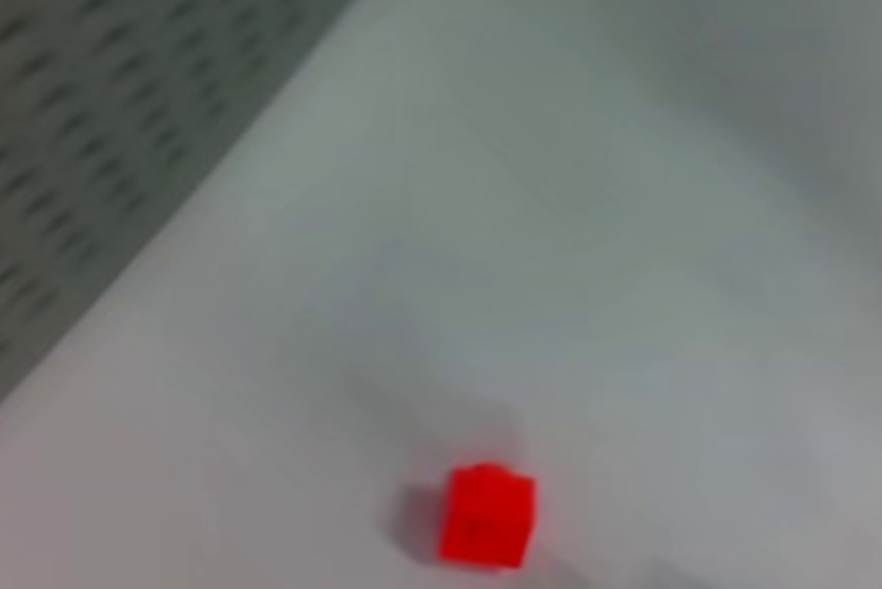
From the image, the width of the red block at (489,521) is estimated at 1.6 centimetres.
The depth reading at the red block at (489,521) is 21.7 centimetres.
